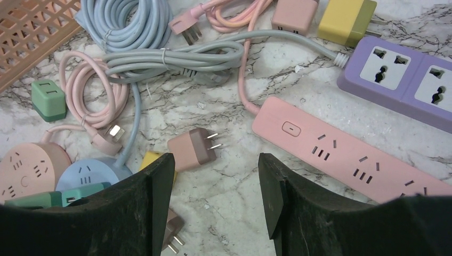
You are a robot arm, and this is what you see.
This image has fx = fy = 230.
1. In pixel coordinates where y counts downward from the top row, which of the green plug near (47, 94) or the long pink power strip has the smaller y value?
the green plug
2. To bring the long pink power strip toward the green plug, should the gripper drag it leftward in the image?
yes
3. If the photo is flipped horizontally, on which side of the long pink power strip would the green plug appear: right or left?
right
